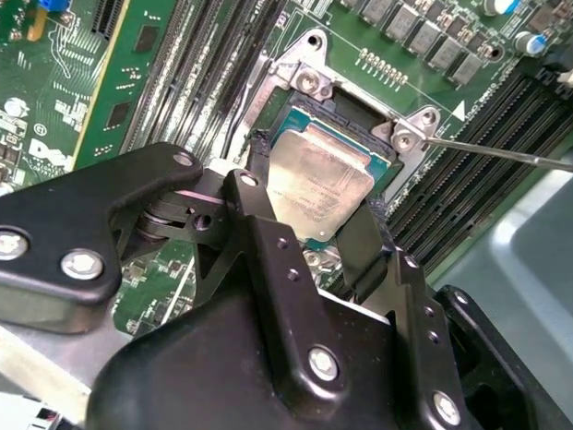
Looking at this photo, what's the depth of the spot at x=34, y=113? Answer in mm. 150 mm
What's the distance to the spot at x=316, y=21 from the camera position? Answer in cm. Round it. 13 cm
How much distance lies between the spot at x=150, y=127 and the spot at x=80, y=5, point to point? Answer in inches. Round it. 2 in
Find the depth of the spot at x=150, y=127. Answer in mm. 149 mm
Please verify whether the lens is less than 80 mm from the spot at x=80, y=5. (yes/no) no
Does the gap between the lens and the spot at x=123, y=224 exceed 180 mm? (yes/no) no
